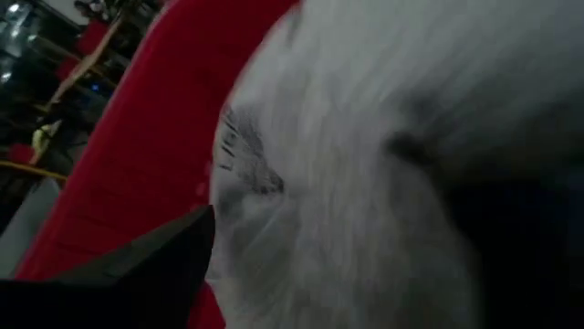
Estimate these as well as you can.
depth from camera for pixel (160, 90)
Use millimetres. Approximately 379 millimetres
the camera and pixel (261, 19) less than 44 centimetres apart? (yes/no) Yes
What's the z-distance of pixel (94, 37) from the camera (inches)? Approximately 136.9 inches
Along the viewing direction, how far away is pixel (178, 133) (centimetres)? Approximately 39.4 centimetres
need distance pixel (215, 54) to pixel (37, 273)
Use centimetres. Approximately 31.7 centimetres
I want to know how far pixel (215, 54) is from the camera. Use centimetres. Approximately 40.6 centimetres
